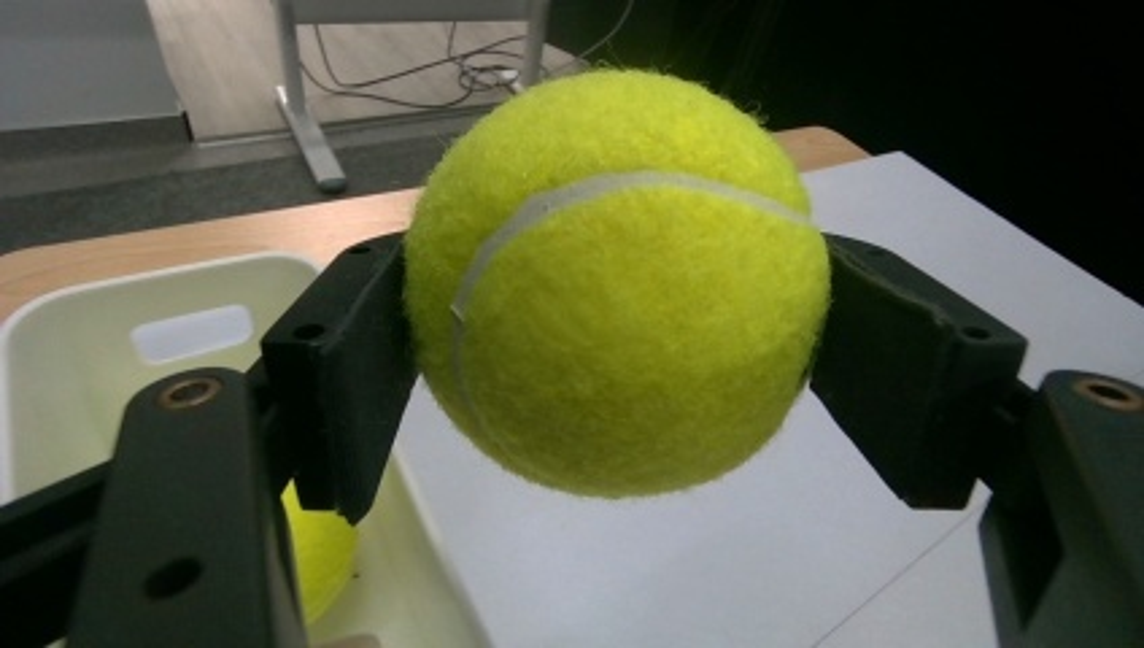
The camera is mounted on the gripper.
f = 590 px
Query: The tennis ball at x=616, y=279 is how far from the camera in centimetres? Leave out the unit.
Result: 7.7
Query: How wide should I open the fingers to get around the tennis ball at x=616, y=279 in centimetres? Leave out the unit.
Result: 6.5
